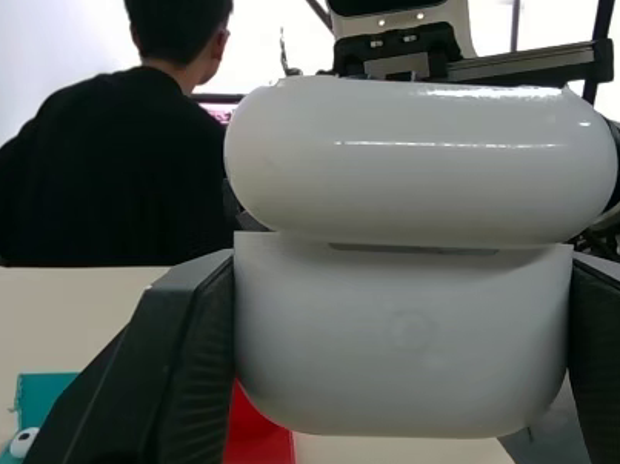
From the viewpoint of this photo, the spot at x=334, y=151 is 7.7 centimetres away.
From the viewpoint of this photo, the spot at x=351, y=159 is 7.7 centimetres away.
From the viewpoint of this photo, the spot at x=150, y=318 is 7.5 centimetres away.
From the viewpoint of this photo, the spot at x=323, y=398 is 8.7 centimetres away.
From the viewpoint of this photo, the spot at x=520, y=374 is 8.4 centimetres away.
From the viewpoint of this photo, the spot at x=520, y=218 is 7.7 centimetres away.
